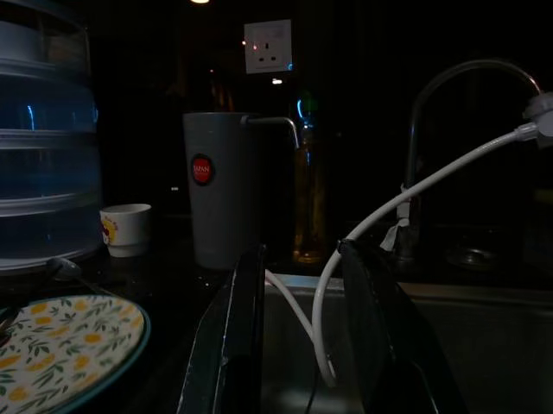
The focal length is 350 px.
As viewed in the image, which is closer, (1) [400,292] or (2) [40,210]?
(1) [400,292]

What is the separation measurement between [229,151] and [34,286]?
0.34m

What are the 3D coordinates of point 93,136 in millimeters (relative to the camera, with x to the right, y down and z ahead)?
(-323, -111, 623)

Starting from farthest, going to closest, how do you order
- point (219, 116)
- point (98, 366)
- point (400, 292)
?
point (219, 116) > point (98, 366) > point (400, 292)

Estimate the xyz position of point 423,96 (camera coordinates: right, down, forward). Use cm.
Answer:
(21.2, -14.6, 49.4)

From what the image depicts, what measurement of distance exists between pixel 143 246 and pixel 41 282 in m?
0.16

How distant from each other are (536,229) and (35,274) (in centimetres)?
77.3

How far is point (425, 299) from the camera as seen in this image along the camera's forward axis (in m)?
0.50

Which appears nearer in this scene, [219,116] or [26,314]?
[26,314]

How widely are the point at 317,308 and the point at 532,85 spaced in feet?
1.20

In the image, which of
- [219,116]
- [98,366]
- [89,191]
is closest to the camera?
[98,366]

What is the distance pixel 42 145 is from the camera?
0.54 metres

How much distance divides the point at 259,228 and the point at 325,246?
0.387 feet

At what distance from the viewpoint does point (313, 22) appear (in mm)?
581

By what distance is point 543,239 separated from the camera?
51.7 centimetres

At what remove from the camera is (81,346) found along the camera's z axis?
0.31m

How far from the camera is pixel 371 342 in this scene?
0.244 feet

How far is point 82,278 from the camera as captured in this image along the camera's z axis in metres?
0.52

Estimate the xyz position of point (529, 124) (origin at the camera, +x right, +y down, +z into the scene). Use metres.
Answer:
(0.288, -0.083, 0.391)

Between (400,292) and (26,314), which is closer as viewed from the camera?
(400,292)

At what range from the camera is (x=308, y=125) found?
54.0 cm

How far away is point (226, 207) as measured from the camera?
52.1 centimetres

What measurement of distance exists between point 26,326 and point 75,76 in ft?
1.36
